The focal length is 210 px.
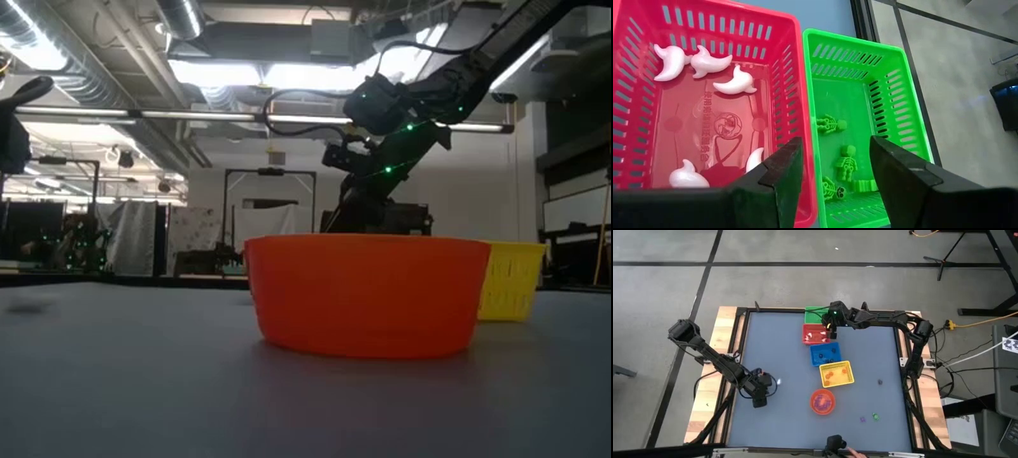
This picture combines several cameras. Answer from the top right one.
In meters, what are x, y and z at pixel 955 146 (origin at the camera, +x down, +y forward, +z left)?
(0.217, 1.411, -0.981)

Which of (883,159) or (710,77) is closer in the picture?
(883,159)

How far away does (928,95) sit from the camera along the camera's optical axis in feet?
4.838

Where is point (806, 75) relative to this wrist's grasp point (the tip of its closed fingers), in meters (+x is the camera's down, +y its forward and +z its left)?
(-0.047, 0.041, 0.016)

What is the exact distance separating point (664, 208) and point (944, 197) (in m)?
0.062

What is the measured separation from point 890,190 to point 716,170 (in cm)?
12.9

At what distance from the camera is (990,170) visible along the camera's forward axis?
57.58 inches

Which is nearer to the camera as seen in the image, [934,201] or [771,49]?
[934,201]

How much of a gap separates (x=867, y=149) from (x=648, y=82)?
196 millimetres

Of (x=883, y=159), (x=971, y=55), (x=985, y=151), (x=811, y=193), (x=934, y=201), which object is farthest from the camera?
(x=971, y=55)

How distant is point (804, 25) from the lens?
9.35 inches

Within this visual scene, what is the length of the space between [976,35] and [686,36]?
2.693m

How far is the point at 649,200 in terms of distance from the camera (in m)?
0.035

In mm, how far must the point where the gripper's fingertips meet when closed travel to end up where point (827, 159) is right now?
87

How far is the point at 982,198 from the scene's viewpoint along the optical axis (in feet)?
0.136

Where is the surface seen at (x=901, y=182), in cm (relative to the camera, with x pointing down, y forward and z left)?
(2.4, 7.3, -3.1)

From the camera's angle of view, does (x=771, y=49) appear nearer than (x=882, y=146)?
No

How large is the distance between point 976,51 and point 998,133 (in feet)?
2.699

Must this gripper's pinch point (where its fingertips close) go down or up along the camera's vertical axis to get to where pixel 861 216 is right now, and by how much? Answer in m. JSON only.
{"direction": "down", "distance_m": 0.054}

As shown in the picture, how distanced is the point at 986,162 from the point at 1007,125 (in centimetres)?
48.7

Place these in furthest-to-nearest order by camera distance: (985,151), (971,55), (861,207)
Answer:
(971,55)
(985,151)
(861,207)

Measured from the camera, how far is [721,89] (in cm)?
16.9

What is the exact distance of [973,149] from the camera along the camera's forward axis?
4.822ft

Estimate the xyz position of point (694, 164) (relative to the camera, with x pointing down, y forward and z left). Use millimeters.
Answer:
(37, 151, 89)

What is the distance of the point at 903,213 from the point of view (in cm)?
7.2

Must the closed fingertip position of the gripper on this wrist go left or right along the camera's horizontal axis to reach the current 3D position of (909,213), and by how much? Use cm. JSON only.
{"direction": "right", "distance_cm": 2.2}

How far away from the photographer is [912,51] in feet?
5.117
